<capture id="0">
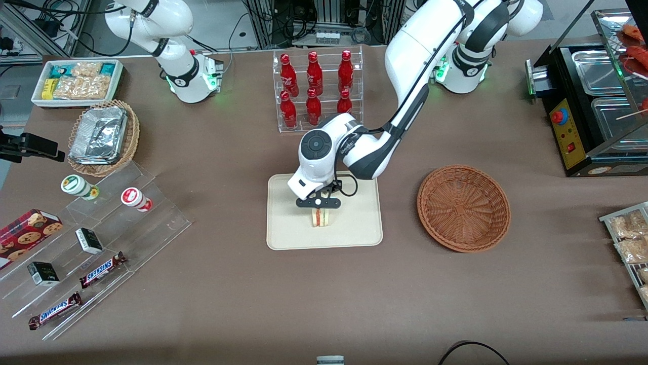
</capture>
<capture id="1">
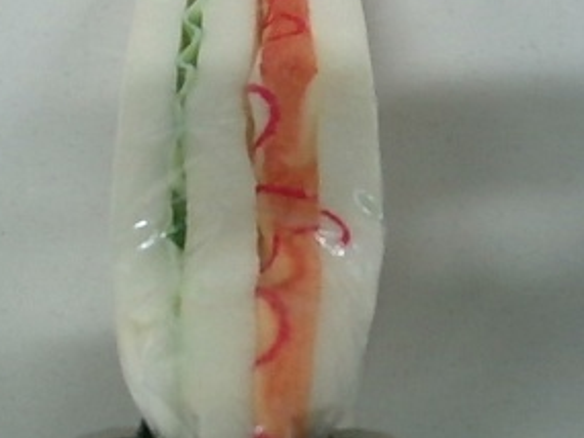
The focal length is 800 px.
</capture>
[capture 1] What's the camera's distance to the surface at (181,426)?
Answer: about 12.0 cm
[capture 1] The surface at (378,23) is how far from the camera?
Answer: about 20.3 cm
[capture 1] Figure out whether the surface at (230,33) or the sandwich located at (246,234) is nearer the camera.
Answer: the sandwich located at (246,234)
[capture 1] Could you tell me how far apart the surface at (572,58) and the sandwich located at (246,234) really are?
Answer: about 11.9 cm
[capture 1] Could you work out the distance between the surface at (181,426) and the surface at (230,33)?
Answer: about 7.6 cm
